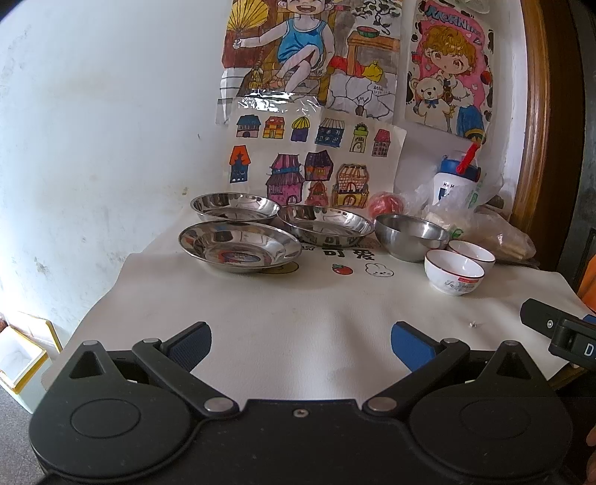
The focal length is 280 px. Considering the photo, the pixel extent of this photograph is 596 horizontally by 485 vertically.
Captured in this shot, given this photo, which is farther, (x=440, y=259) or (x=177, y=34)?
(x=177, y=34)

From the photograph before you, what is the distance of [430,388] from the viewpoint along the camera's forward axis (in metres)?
0.06

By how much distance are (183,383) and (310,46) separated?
605 millimetres

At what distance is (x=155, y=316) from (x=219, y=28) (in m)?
0.56

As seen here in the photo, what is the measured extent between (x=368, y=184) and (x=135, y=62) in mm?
605

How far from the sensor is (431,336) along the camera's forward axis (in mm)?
234

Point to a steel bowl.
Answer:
(409, 234)

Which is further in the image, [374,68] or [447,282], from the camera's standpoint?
[374,68]

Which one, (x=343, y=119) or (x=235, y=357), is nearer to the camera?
(x=235, y=357)

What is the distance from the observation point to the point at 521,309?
26.8 cm

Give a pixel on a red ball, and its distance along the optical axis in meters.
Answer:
(385, 204), 0.527 meters

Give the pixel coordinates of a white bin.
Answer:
[22,358]

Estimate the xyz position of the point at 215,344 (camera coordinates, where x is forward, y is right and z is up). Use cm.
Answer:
(20.1, -6.6, -6.8)

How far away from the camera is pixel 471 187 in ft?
1.43

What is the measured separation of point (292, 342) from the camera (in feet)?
0.71

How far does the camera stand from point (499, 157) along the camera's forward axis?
58.0 centimetres

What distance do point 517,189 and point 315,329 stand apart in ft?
2.21

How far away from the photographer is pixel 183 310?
0.763ft

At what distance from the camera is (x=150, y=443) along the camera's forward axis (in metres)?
0.04

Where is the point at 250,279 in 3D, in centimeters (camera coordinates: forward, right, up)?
(30.3, -5.6, -2.5)
